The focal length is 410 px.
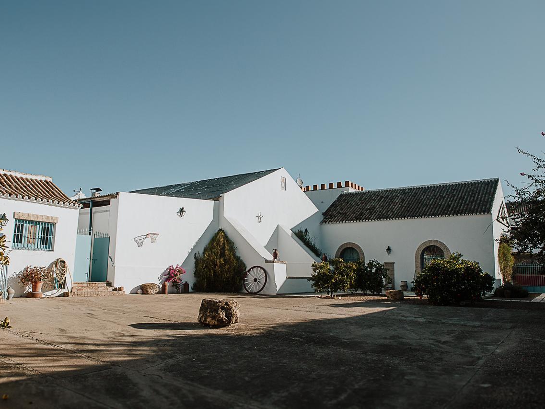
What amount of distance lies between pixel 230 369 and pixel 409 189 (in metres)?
20.2

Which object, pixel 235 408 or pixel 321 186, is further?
pixel 321 186

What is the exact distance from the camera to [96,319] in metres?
8.48

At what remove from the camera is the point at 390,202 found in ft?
72.6

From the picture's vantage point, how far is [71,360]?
5060 millimetres

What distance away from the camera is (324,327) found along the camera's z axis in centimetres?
780

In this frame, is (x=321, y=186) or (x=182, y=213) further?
(x=321, y=186)

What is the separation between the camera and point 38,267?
13.1 m

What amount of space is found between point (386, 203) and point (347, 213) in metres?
2.13

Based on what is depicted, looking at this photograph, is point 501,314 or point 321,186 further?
point 321,186

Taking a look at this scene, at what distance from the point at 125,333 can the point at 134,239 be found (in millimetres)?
9097

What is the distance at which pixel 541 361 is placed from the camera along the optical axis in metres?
5.19

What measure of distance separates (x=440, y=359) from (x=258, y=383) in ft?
8.52

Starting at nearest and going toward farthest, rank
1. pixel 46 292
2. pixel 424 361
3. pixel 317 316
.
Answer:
pixel 424 361 → pixel 317 316 → pixel 46 292

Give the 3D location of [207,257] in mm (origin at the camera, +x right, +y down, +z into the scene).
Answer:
(-2747, 2261, 17367)

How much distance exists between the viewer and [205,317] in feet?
25.1

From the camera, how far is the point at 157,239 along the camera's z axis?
53.2ft

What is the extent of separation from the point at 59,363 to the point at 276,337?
3.24 meters

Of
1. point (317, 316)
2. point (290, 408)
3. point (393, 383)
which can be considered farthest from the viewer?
point (317, 316)

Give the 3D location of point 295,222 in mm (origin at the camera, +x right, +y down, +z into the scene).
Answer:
(1207, 935, 21527)

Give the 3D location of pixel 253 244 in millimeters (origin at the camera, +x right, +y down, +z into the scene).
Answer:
(-804, 1670, 17165)

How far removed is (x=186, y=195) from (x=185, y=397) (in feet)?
57.2

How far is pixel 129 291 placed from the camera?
15.2 meters
